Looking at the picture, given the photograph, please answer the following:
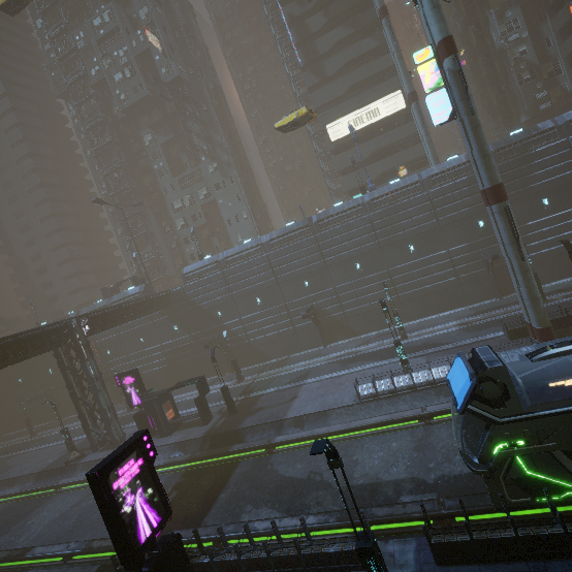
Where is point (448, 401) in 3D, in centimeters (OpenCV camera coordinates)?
(959, 672, 1936)

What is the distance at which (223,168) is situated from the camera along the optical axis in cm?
5230

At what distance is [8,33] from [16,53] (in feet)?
18.5

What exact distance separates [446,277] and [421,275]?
7.62ft

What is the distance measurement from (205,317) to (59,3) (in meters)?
57.4

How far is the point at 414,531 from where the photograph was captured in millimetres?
12634

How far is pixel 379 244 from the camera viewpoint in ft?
111

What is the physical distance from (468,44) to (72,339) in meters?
57.8

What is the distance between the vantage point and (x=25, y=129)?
64.0 metres

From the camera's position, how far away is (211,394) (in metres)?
35.4

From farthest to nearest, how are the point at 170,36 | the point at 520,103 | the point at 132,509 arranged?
the point at 170,36
the point at 520,103
the point at 132,509

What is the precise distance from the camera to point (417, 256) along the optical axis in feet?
107

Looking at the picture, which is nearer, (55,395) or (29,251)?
(55,395)

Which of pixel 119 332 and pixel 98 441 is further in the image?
pixel 119 332

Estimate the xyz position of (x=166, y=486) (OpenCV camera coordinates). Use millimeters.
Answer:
(-7889, 13310, 23098)

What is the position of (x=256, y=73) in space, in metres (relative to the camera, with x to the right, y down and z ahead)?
(-6.52, -47.78, 72.29)

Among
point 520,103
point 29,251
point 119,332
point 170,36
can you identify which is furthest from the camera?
point 29,251

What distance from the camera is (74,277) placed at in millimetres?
65810

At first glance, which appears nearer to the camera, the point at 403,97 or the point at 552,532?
the point at 552,532

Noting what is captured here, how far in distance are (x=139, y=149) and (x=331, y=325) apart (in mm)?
45164

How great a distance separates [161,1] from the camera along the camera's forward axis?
166 ft

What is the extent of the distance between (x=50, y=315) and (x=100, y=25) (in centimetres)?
5325

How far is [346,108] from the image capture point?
140ft
